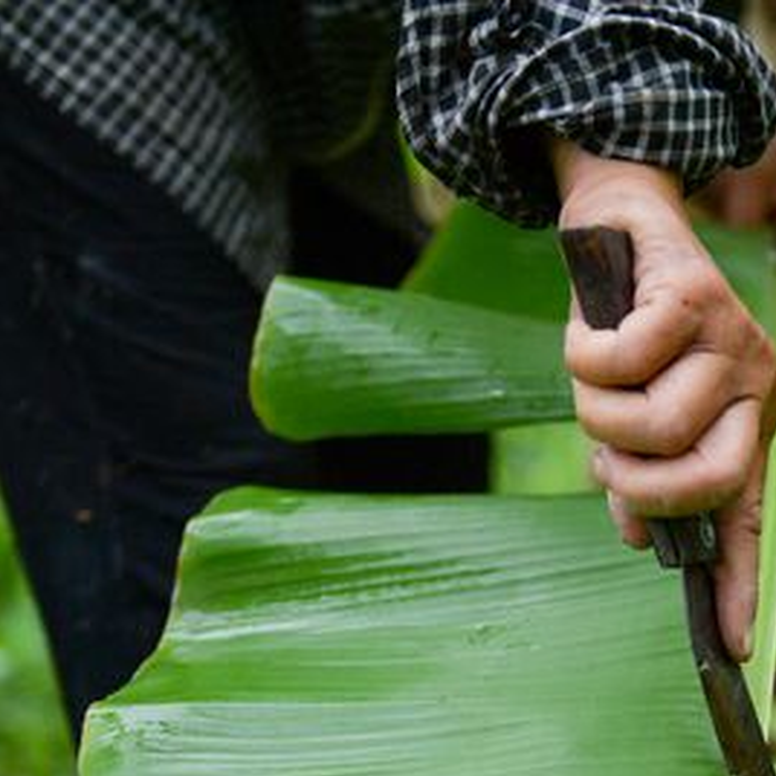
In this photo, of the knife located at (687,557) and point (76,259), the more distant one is point (76,259).
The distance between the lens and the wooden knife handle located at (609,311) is 843 millimetres.
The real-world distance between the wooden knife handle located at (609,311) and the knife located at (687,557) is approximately 85 millimetres.
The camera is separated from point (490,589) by 991 millimetres.
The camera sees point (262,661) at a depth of 941 millimetres.
